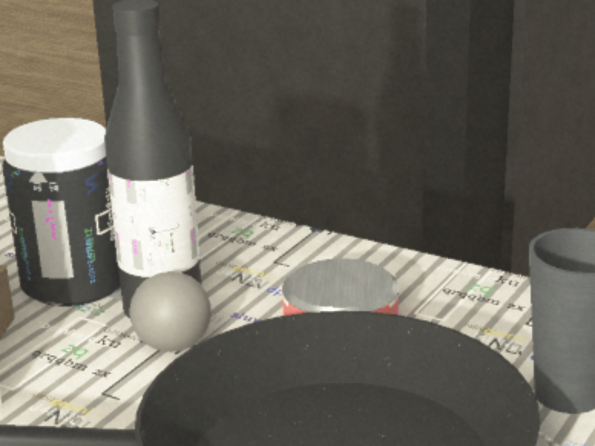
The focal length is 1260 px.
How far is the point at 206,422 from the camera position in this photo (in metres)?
0.80

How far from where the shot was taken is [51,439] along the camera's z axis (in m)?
0.72

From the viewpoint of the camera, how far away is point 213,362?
821 mm

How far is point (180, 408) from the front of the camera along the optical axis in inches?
31.08

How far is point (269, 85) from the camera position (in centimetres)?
224.6
